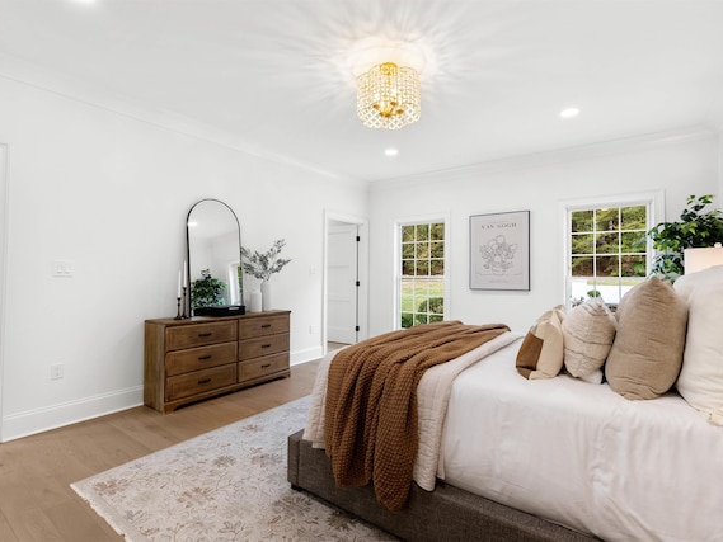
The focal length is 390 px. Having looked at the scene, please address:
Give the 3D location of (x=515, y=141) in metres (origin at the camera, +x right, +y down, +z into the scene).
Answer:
(1.66, -1.40, 4.17)

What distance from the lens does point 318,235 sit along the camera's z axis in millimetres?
5220

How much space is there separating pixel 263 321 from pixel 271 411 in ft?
3.45

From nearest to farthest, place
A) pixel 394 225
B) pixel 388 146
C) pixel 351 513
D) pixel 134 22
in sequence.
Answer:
pixel 351 513
pixel 134 22
pixel 388 146
pixel 394 225

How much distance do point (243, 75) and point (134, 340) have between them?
93.7 inches

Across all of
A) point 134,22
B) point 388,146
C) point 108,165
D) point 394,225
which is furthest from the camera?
point 394,225

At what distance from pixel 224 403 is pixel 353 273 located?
3.19m

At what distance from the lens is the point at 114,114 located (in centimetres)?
320

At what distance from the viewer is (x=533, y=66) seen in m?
2.69

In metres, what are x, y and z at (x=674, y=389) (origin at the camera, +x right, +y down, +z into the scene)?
(1.18, 0.44, 1.46)

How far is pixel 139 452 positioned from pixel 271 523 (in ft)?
4.02

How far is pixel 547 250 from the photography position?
456 cm

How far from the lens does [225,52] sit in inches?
100

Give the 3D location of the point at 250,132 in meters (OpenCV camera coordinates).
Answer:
(-1.15, -1.43, 3.99)

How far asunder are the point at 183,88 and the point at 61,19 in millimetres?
877

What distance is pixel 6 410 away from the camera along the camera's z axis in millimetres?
2644

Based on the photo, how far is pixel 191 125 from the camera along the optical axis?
3705mm

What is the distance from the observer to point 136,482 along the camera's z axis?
2.11m

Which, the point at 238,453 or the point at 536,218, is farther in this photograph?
the point at 536,218

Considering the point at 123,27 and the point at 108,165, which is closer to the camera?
the point at 123,27

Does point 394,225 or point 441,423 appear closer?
point 441,423

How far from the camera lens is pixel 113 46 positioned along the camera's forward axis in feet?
8.16

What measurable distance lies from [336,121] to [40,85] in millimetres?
2272
